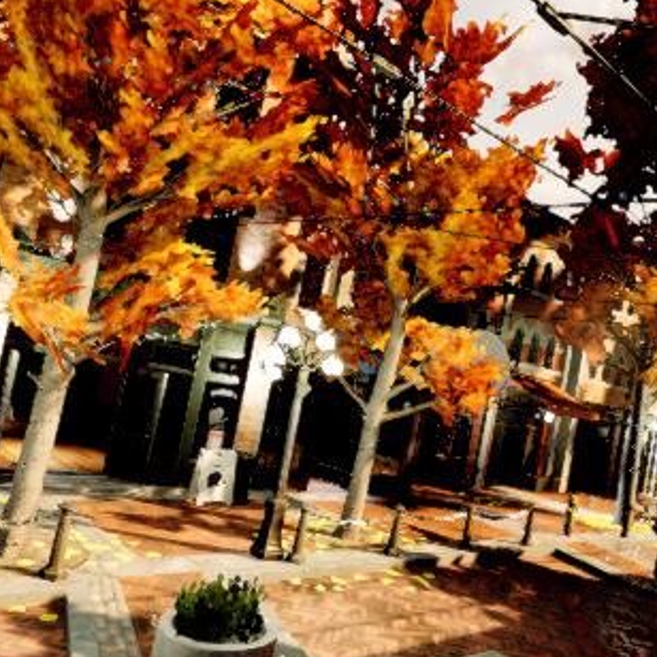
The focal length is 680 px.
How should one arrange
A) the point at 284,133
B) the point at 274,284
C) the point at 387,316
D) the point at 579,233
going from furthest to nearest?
the point at 579,233 > the point at 274,284 > the point at 387,316 > the point at 284,133

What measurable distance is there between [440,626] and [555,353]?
651 inches

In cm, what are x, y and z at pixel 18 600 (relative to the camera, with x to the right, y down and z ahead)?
(-323, 290, 775)

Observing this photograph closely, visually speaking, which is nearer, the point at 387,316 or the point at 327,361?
the point at 327,361

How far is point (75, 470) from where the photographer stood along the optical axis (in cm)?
1382

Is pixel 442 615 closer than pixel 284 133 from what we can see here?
No

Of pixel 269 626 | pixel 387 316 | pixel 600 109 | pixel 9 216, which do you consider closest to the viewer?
pixel 269 626

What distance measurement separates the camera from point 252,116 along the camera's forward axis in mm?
14300

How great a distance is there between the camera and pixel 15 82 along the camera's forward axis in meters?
8.15

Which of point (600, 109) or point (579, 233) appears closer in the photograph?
point (579, 233)

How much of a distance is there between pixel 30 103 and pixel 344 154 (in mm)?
4476

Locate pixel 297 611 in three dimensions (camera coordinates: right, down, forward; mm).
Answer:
(-337, 3575, 8707)

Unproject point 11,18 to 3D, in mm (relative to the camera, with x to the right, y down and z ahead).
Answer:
(-3233, -3237, 7686)

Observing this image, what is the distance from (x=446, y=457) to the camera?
20742 mm

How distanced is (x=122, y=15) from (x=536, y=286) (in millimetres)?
17827

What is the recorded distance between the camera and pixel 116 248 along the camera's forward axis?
400 inches

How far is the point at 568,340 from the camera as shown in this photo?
19.8m

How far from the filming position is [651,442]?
27687 millimetres

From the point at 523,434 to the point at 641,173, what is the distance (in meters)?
9.52

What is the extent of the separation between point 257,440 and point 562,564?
271 inches

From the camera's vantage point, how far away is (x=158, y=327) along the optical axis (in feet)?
44.1

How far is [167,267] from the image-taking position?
9.43m

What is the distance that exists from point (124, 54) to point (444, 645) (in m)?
7.77
